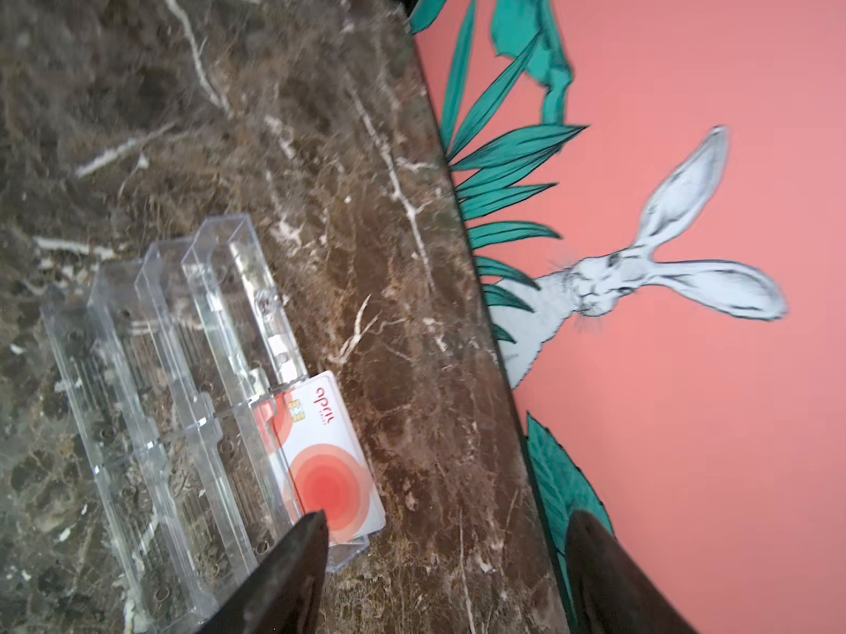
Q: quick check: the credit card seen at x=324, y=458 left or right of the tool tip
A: left
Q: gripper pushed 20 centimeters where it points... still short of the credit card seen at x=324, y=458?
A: nope
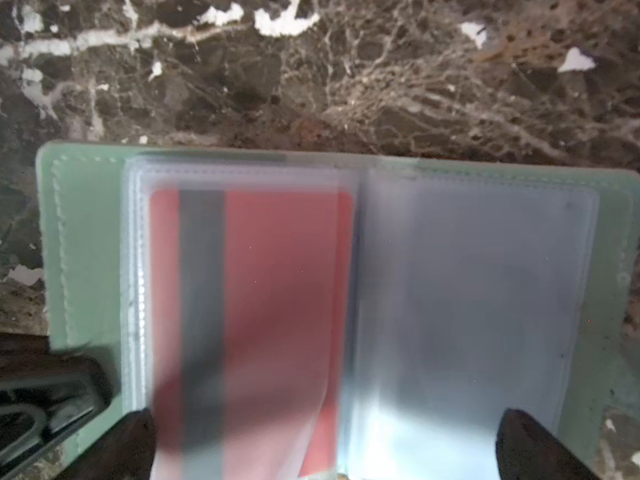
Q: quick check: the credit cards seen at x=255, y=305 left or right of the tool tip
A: left
